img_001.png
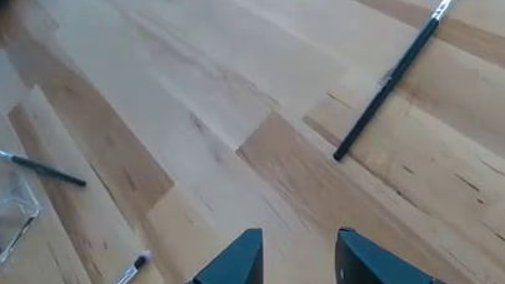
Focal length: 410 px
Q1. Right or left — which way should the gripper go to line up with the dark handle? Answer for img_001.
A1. Right.

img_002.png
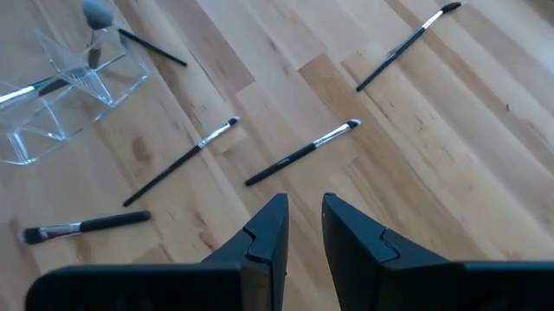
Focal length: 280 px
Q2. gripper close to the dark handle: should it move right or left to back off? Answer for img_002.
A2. Right.

